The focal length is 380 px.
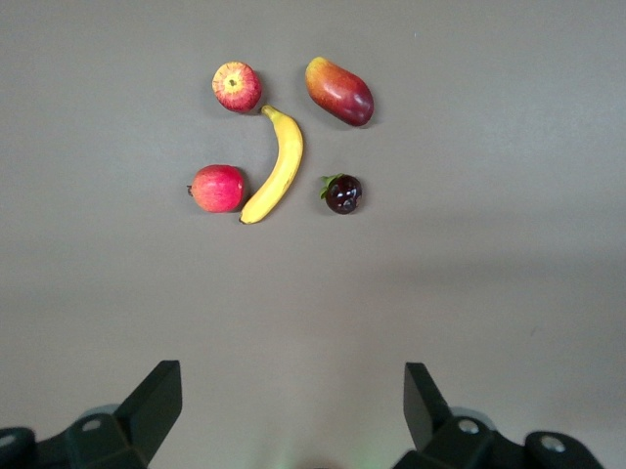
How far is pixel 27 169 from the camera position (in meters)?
0.646

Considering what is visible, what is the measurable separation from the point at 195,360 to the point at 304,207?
0.345m

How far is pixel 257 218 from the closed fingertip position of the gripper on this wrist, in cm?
46.6

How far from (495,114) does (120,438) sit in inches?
25.49

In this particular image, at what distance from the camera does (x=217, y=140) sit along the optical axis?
0.623 m

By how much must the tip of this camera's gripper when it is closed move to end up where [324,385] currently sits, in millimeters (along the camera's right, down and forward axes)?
(25, 204, 522)

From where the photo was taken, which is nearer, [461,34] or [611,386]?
[461,34]

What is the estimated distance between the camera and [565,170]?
23.72 inches

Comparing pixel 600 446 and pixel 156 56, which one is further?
pixel 600 446

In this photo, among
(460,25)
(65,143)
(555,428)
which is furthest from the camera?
(555,428)

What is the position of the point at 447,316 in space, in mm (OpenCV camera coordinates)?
(227, 134, 653)

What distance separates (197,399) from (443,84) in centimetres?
69.6

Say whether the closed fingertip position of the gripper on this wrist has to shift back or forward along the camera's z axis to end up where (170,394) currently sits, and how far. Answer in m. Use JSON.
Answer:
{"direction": "back", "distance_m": 0.022}

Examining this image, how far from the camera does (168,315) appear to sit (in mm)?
678

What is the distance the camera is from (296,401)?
69.4cm

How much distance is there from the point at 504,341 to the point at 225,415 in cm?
52.3

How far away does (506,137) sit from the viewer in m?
0.599

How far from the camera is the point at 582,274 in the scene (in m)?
0.629

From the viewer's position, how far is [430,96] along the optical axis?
0.595 meters

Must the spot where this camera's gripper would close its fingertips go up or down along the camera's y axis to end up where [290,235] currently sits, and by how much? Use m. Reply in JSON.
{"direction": "up", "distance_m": 0.067}

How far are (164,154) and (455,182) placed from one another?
482 mm

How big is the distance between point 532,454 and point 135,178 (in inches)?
26.47

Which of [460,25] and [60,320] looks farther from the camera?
[60,320]

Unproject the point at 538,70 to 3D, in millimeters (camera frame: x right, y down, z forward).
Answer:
(343, -260, 580)

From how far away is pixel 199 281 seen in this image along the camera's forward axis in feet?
2.182

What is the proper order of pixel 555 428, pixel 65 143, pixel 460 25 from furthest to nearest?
pixel 555 428 → pixel 65 143 → pixel 460 25

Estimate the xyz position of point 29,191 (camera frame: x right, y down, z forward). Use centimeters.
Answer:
(-49.7, -8.1, 65.2)
